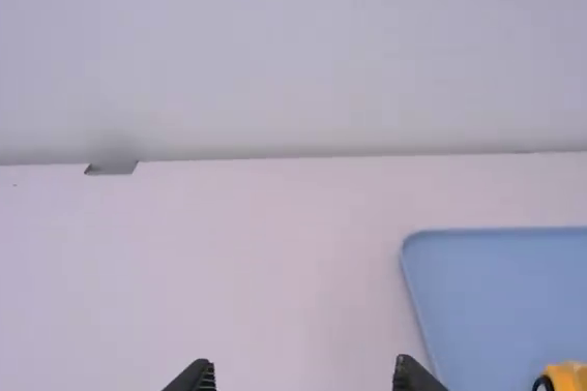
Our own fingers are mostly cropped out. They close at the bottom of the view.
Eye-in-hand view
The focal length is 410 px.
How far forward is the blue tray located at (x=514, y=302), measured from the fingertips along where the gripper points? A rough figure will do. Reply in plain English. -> Around 0.23m to go.
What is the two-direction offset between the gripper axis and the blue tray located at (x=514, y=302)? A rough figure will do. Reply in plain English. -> To line the gripper up with the blue tray located at (x=514, y=302) in its own frame, it should move 0.19m right and 0.14m down.
